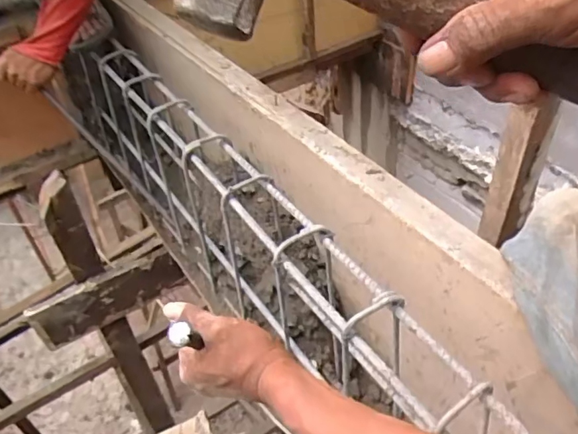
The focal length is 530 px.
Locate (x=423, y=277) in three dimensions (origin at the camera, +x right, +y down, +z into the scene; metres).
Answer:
(0.171, 0.077, 0.674)

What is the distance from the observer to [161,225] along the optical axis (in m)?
1.20

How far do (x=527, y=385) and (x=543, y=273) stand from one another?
0.477ft

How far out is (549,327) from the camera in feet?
1.62

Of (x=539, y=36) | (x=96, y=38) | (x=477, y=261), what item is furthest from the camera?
(x=96, y=38)

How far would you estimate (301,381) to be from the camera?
40.6 centimetres

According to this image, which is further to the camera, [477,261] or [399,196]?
[399,196]

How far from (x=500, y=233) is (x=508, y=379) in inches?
13.41

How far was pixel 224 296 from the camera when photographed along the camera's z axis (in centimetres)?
101.1

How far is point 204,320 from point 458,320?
0.35m

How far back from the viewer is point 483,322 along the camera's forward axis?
61.1cm

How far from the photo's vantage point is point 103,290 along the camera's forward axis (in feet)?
3.85

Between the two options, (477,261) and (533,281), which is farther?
(477,261)

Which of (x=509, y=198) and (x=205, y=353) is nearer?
(x=205, y=353)

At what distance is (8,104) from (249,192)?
0.78m

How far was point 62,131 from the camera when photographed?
1418mm

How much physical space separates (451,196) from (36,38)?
151.2 centimetres

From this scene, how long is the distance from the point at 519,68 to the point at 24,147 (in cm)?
140.7

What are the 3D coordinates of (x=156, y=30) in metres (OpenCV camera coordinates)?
(-0.279, -0.394, 1.119)

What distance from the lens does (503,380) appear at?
618 mm

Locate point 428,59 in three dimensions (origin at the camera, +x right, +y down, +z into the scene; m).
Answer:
(0.066, -0.075, 0.251)

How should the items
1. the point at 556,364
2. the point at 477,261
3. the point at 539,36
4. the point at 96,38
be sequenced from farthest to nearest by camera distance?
1. the point at 96,38
2. the point at 477,261
3. the point at 556,364
4. the point at 539,36

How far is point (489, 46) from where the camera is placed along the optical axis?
0.23 meters
